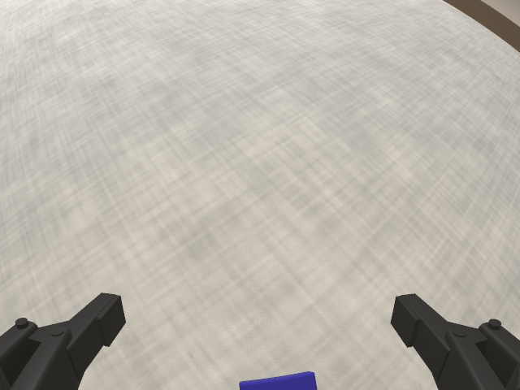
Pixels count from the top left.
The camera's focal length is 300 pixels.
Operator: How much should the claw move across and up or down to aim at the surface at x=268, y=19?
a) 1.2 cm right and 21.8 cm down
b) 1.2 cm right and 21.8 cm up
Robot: b
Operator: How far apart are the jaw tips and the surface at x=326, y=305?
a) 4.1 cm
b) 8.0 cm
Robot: b
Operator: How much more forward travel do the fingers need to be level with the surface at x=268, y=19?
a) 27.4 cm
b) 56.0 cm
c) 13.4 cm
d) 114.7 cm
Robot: a
